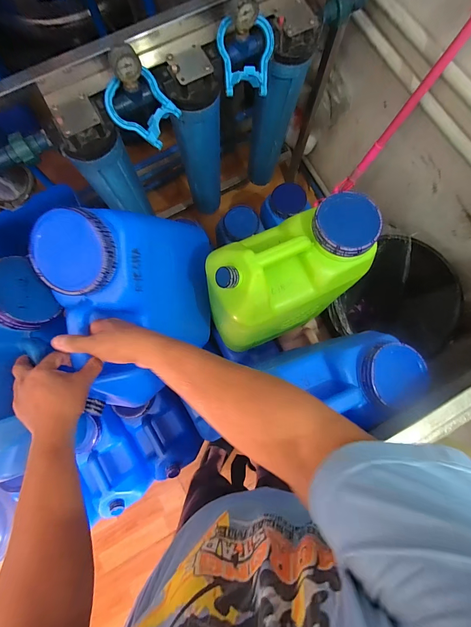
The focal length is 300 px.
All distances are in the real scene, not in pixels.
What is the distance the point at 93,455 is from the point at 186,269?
0.659m

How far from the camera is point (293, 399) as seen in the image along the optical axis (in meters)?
0.291

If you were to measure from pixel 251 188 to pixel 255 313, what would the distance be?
3.740 ft

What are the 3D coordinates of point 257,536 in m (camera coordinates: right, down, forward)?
(0.023, 0.229, 0.305)

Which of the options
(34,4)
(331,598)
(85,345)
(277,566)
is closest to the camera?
(331,598)

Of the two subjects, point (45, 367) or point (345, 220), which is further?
point (345, 220)

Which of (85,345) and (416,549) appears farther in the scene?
(85,345)

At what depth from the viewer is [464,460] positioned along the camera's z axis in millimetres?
241

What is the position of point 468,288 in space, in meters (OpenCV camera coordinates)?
(0.762, -0.083, 0.976)

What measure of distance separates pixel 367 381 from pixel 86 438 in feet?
2.586

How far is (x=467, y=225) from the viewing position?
892mm

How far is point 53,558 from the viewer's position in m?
0.315

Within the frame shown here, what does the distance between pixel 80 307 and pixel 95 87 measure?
472 mm

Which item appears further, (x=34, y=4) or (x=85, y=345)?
(x=34, y=4)

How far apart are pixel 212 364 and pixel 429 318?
850 millimetres

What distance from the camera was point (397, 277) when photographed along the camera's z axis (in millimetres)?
967

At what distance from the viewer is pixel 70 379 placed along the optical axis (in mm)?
395

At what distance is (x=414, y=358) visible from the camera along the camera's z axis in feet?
1.723

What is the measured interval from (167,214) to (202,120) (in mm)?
600

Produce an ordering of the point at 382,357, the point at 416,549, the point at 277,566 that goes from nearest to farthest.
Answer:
the point at 416,549 → the point at 277,566 → the point at 382,357

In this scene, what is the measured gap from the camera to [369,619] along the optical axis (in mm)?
170

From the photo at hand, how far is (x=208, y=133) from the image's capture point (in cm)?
73.9

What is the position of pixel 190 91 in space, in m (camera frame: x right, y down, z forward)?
(-0.094, -0.467, 0.626)
